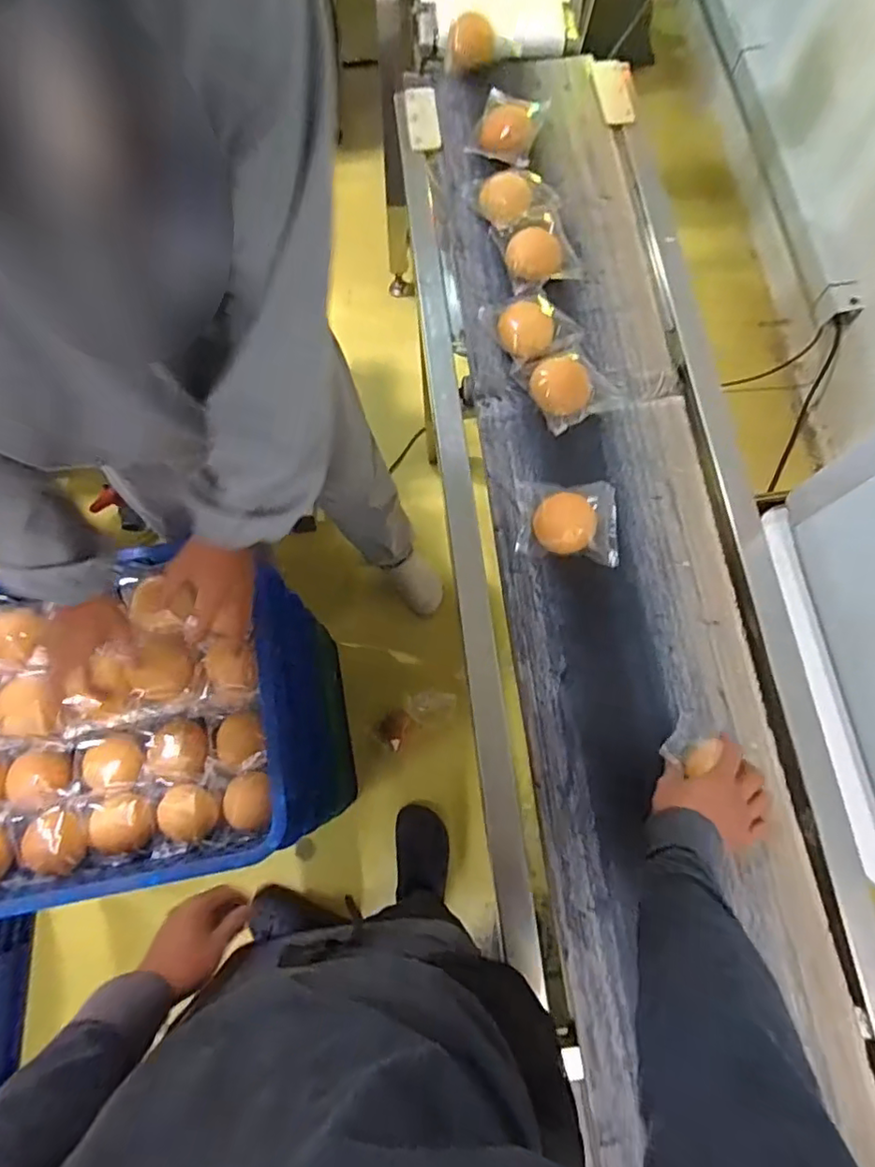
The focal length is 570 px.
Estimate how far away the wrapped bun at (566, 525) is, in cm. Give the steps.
Edge pixels: (515, 544), (618, 544)
True size ≈ 13.5 cm
Apparent size = 618 − 515 = 103 px
Depth = focal length × true size ÷ apparent size = 570 × 13.5 ÷ 103 = 74.7 cm
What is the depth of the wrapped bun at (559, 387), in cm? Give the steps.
Edge pixels: (513, 369), (619, 398)
True size ≈ 15.4 cm
Apparent size = √((619 − 513)² + (398 − 369)²) = 110 px
Depth = focal length × true size ÷ apparent size = 570 × 15.4 ÷ 110 = 79.8 cm
